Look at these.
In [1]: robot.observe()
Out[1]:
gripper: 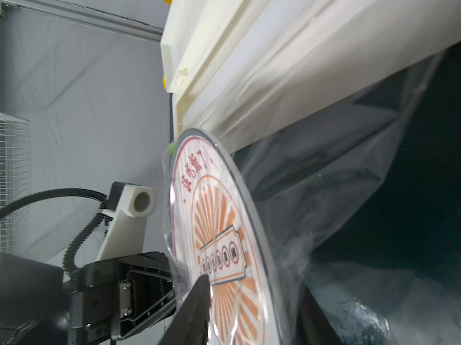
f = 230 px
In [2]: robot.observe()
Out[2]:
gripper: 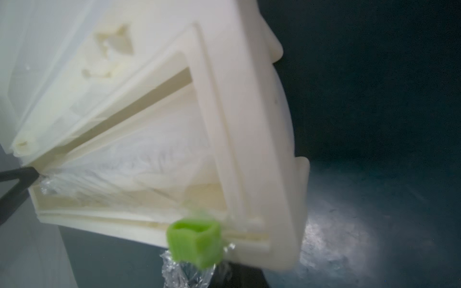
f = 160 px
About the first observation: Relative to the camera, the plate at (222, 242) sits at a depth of 13.4 cm.
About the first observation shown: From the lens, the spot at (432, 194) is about 12.2 cm away.
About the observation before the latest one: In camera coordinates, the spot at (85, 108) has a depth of 61.8 cm.
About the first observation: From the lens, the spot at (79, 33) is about 60.4 cm away.
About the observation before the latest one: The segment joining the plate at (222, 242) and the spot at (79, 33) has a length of 72.4 cm.
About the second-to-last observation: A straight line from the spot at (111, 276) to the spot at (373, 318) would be 21.3 cm long.
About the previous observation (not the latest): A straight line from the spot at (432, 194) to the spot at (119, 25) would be 75.9 cm long.
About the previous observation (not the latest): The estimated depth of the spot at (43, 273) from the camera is 23.6 cm.
